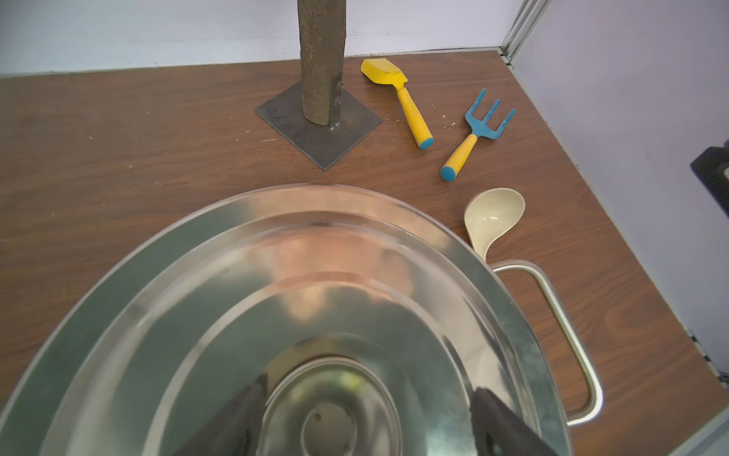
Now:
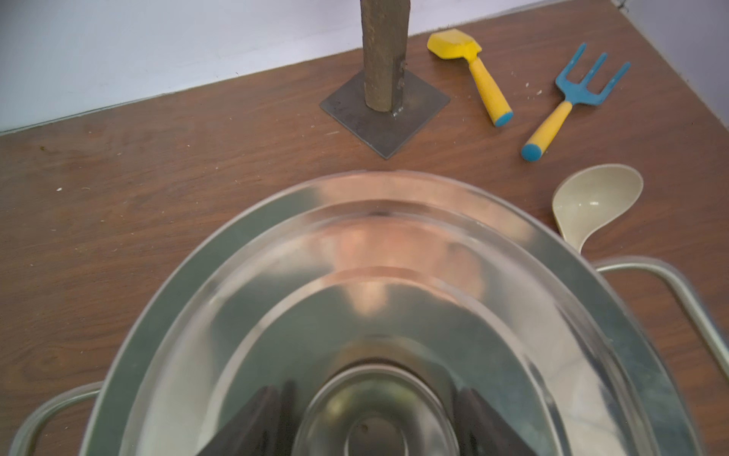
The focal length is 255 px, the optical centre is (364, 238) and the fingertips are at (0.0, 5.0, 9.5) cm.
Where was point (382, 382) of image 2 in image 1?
[333, 372]
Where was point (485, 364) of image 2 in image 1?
[416, 349]
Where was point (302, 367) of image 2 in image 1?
[256, 370]
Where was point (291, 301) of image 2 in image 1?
[243, 307]
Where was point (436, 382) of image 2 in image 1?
[378, 367]
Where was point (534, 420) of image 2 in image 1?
[453, 389]
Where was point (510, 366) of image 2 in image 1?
[435, 348]
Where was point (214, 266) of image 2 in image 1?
[147, 277]
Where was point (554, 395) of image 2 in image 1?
[466, 367]
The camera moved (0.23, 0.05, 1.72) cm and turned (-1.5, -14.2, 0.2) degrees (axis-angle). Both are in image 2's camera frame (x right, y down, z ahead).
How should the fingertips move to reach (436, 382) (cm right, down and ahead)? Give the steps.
Same point in image 1: (378, 367)
Lens distortion: small
Corrected for the turn = (378, 367) rotated by (1.5, 14.2, -0.2) degrees = (443, 364)
Parallax in y = 364 - 382 = -18 px
Pixels from centre = 364 - 238 = 126 px
Depth = (focal length · move down - pixels from centre · move ahead) / parallax = (255 · 0.05 - 126 · 1.72) / (-18) = (12.75 - 216.72) / (-18) = -203.97 / (-18) = 11.3 cm
Right of the camera ≈ 3.2 cm
Down from the camera ≈ 5.9 cm
Offset = (right, down, depth) - fingertips = (3.2, 5.9, 11.3) - (0.0, 5.0, 9.5) = (3.2, 0.9, 1.8) cm
Is that point where the fingertips would close? maybe
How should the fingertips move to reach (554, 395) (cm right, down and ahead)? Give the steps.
Same point in image 1: (466, 367)
Lens distortion: small, but non-square pixels can throw off triangulation
Depth ≈ 10.7 cm
Right of the camera ≈ 8.0 cm
Down from the camera ≈ 6.1 cm
Offset = (right, down, depth) - fingertips = (8.0, 6.1, 10.7) - (0.0, 5.0, 9.5) = (8.0, 1.1, 1.2) cm
Is that point where the fingertips would close? no
